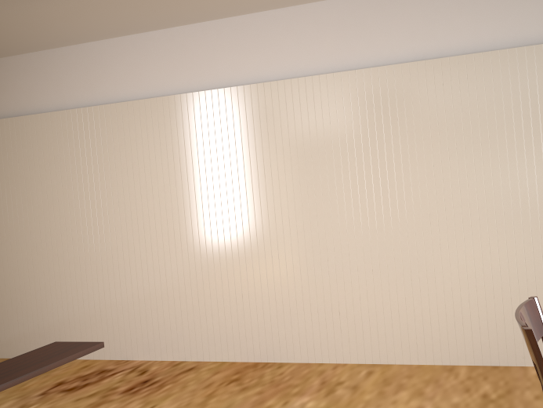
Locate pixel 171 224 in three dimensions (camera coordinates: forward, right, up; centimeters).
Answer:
(514, -73, -15)

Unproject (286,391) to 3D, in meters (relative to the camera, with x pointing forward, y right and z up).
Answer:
(4.22, 0.09, -1.13)

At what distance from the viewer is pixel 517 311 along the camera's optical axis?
1.55 m

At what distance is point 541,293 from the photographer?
13.6 feet

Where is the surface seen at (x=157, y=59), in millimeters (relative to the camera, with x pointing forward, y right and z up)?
(5169, -849, 1077)

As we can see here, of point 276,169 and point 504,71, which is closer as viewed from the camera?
point 504,71

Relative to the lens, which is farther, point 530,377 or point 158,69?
point 158,69

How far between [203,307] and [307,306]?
31.8 inches

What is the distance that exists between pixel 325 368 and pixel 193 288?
3.77 ft

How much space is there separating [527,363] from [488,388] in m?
0.48

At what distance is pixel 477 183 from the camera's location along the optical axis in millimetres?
4258

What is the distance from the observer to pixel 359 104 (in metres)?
4.52

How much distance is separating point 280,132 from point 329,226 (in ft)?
2.39

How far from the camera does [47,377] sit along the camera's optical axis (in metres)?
5.09

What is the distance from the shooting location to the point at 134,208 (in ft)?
17.2

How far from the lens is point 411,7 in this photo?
441 cm

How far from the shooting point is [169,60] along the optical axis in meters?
5.13

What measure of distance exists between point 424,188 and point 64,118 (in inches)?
112

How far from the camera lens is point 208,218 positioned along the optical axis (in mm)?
5014

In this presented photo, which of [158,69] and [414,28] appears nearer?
[414,28]

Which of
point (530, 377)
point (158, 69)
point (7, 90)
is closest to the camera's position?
point (530, 377)

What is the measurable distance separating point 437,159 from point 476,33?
83cm

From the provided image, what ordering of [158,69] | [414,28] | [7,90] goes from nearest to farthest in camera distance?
1. [414,28]
2. [158,69]
3. [7,90]
